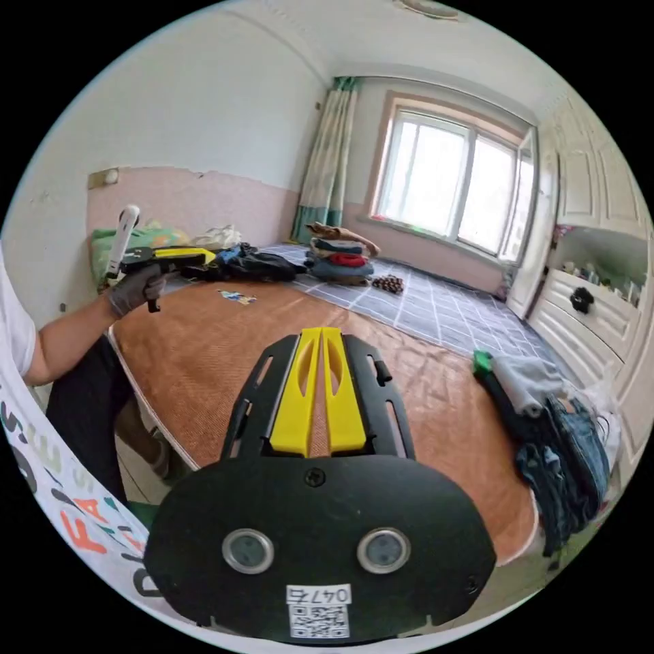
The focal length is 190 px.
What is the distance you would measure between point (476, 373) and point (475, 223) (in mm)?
3225

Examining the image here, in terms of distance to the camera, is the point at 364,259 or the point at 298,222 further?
the point at 298,222

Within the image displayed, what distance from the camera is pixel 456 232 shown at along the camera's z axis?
252.8 centimetres

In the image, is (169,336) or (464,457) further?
(169,336)

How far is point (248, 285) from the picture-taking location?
103.2 centimetres

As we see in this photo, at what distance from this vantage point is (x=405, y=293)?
61.99 inches

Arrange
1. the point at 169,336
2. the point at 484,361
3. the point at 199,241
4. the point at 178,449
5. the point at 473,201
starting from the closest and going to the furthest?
the point at 178,449 → the point at 169,336 → the point at 484,361 → the point at 199,241 → the point at 473,201

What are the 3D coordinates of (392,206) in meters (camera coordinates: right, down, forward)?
(1.091, -2.204, 2.796)

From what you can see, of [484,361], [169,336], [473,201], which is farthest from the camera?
[473,201]

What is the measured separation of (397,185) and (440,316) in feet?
9.215

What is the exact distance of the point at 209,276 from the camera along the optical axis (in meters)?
0.997

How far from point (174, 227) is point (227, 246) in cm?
76.5

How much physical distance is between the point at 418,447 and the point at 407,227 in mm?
3093

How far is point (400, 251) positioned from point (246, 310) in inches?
107.34

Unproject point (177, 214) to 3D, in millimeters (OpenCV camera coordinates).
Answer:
(-1319, -1027, 1160)

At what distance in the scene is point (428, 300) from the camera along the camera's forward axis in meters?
1.571

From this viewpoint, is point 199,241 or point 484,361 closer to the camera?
point 484,361

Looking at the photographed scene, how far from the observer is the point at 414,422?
0.494m

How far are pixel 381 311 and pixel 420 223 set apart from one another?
268.8 centimetres

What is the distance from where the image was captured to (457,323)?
122.2 cm

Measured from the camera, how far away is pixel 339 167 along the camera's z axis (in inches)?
92.33

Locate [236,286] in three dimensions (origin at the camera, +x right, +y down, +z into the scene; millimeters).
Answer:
(-530, -269, 1004)

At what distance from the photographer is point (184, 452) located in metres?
0.290
